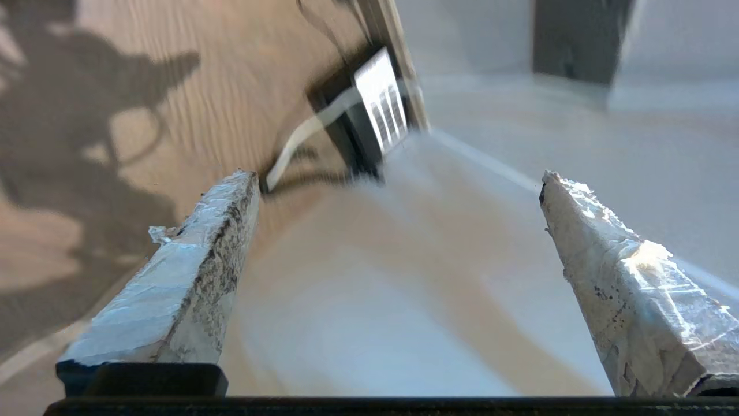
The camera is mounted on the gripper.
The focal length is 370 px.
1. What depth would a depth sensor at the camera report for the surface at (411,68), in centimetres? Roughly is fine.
64
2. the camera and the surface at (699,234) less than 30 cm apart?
no
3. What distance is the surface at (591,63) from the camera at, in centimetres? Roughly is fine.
37
